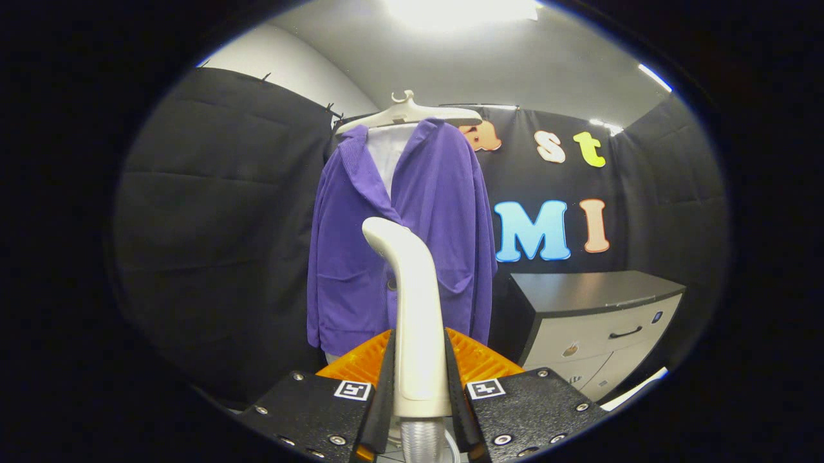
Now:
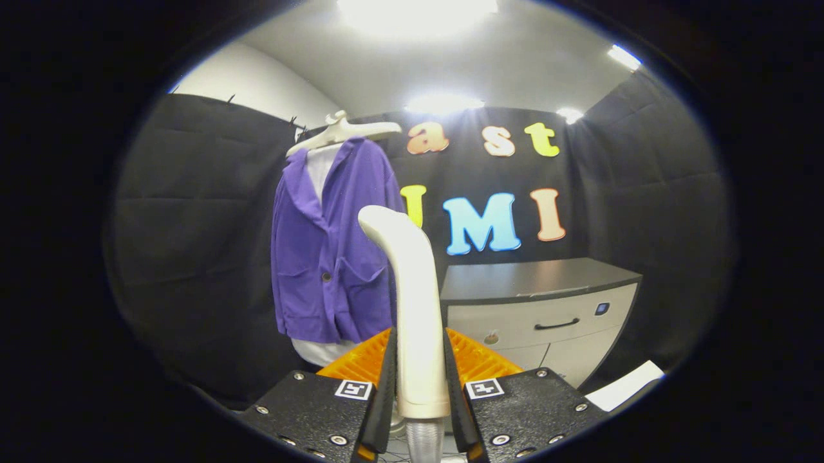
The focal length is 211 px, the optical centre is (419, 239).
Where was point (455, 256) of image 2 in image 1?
[504, 263]
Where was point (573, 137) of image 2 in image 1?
[617, 150]
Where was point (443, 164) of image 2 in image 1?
[495, 165]
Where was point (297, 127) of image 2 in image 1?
[334, 114]
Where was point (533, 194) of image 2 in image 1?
[582, 204]
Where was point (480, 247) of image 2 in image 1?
[531, 255]
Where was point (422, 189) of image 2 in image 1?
hidden
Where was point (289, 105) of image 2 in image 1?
[324, 91]
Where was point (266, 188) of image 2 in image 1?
[299, 174]
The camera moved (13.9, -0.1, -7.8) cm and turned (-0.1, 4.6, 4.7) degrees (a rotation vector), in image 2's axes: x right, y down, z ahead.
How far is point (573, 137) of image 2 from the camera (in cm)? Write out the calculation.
In image 1: (617, 150)
Lens distortion: too large to triangulate
Estimated depth ≈ 85.0 cm
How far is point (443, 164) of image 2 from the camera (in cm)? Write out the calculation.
In image 1: (495, 165)
Lens distortion: too large to triangulate
Estimated depth ≈ 102.1 cm
